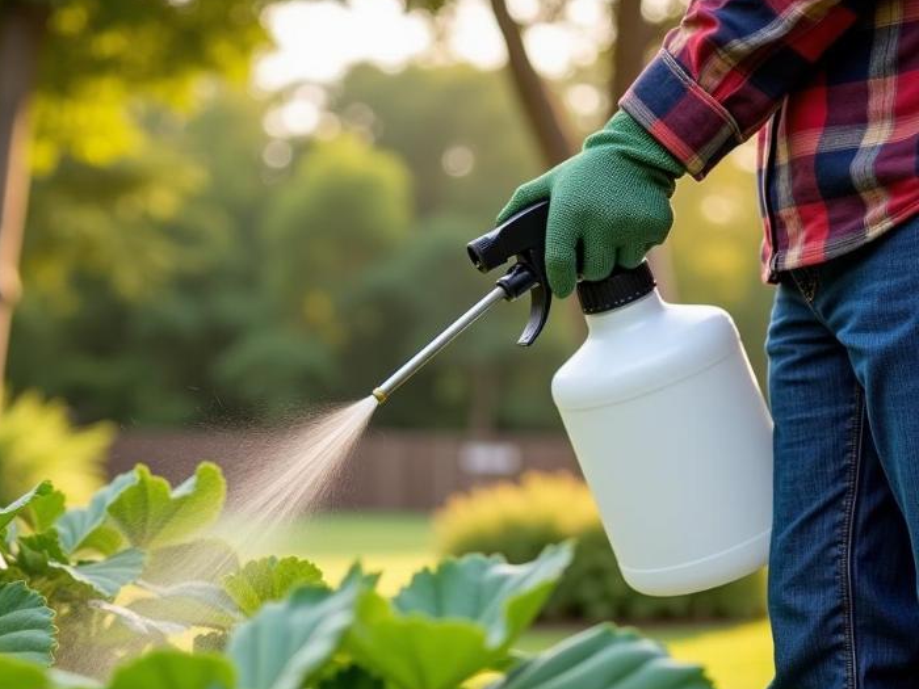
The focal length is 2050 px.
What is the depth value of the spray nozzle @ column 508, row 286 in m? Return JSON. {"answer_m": 1.43}
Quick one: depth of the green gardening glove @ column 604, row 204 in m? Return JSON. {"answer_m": 1.37}
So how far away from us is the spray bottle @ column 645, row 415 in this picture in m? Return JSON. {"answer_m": 1.40}
